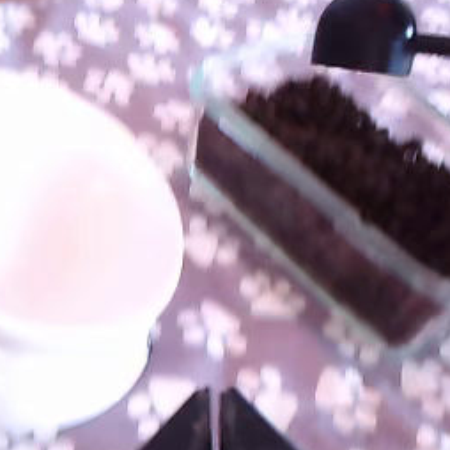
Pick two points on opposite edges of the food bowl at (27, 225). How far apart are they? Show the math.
True size ≈ 15.0 cm
Opposite edges: (7, 74), (48, 429)
Apparent size = √((48 − 7)² + (429 − 74)²) = 357 px
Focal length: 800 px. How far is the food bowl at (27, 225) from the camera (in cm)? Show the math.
Distance = focal length × true size ÷ apparent size = 800 × 15.0 ÷ 357 = 33.6 cm
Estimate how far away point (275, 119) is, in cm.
44.6
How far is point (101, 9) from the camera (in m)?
0.560
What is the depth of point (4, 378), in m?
0.299
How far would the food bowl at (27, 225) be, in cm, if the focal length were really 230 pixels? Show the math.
Distance = focal length × true size ÷ apparent size = 230 × 15.0 ÷ 357 = 9.7 cm
